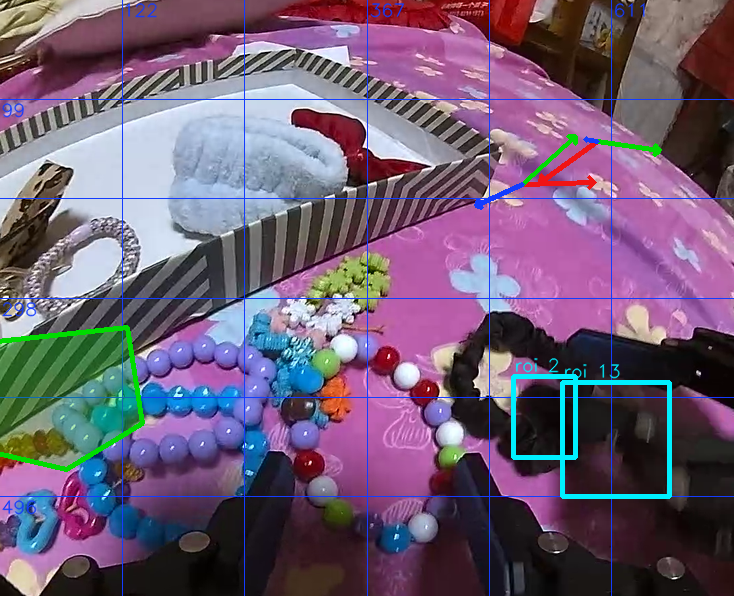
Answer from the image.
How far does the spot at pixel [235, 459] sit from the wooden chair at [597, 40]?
About 1.518 metres.
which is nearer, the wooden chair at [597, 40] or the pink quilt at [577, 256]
The pink quilt.
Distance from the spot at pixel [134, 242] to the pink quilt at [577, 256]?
About 0.248 metres.
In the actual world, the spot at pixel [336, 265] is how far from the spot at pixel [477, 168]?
About 0.100 metres.
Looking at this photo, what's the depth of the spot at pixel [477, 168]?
About 0.219 metres.
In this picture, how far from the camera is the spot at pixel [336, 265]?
About 0.190 metres.
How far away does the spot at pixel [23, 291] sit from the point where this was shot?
About 0.143 metres.
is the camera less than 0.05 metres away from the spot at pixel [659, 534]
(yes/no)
No.
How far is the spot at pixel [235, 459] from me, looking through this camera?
About 0.121 metres.
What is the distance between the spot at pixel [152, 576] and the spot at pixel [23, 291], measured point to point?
About 0.159 metres.
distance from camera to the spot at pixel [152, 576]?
About 0.054 metres.
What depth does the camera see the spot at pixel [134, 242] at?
About 0.173 metres.
